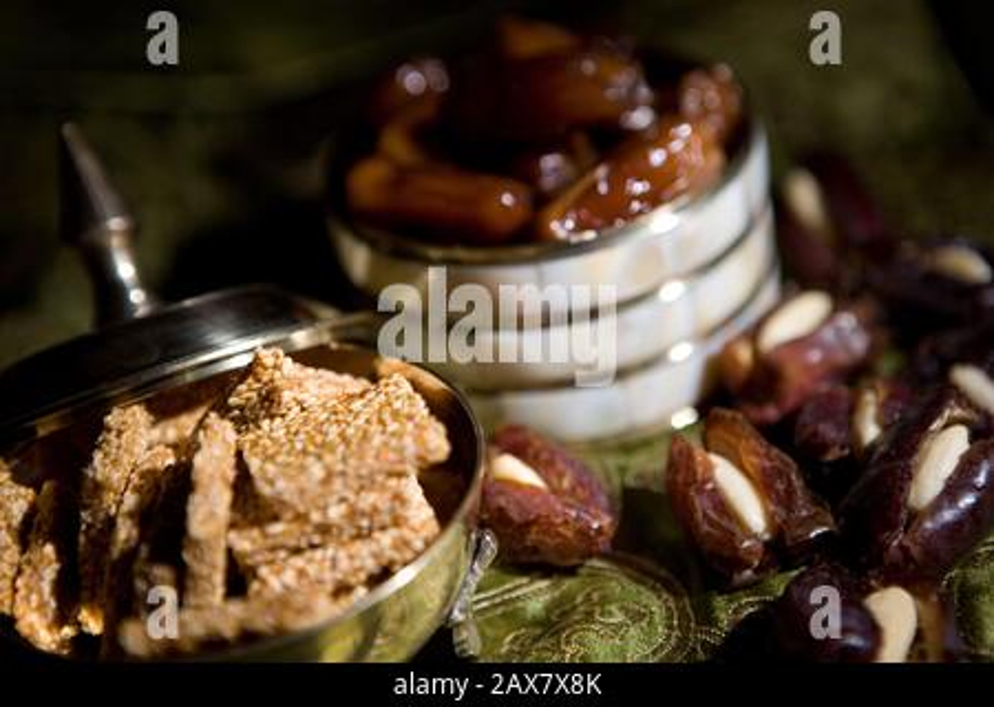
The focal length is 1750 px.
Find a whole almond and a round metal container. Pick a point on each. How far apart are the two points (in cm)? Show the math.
Whole almond: pixel (937, 465), depth: about 38.6 cm
Round metal container: pixel (648, 301), depth: about 44.1 cm
Difference across the image: about 7.0 cm
Depth difference = 44.1 - 38.6 = 5.5 cm
Straight-line distance = sqrt(difference across the image^2 + depth difference^2) = sqrt(7.0^2 + 5.5^2) = 8.9 cm
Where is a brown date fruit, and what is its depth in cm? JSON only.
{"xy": [546, 96], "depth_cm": 43.4}
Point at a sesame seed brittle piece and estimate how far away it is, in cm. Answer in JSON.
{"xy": [237, 621], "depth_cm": 34.2}
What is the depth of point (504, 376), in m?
0.446
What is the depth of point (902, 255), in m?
0.475
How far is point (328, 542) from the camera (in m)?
0.352
